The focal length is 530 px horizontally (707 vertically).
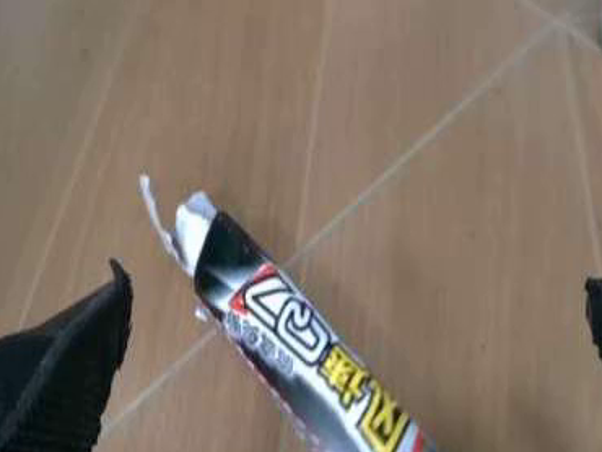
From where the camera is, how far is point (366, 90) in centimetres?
32.5

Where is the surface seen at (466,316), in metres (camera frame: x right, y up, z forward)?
(0.078, -0.032, 0.246)

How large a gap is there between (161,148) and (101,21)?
0.120 metres

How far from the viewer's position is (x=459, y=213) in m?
0.274

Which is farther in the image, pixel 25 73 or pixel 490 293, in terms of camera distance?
pixel 25 73

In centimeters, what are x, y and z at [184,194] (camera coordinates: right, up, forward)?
(-6.6, 1.3, 30.2)

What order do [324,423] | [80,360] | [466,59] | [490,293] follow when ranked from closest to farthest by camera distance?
[80,360]
[324,423]
[490,293]
[466,59]

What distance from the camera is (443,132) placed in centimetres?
30.2

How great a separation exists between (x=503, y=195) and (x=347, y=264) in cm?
8.7

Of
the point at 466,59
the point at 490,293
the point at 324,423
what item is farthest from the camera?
the point at 466,59

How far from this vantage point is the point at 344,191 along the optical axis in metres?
0.290

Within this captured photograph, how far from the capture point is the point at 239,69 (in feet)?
1.143

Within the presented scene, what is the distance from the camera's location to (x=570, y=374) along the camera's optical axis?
22.7 cm

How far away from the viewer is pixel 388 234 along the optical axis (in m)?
0.273

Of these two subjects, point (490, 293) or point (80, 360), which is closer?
point (80, 360)

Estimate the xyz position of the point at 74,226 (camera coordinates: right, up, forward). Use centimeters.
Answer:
(-12.9, -0.1, 29.9)

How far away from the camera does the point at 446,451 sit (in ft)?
0.714

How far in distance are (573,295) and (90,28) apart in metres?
0.341

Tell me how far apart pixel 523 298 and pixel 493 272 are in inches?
0.65

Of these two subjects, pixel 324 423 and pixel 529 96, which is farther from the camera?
pixel 529 96

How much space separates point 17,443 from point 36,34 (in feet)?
1.245

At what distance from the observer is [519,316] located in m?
0.243

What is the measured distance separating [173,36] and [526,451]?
0.295m
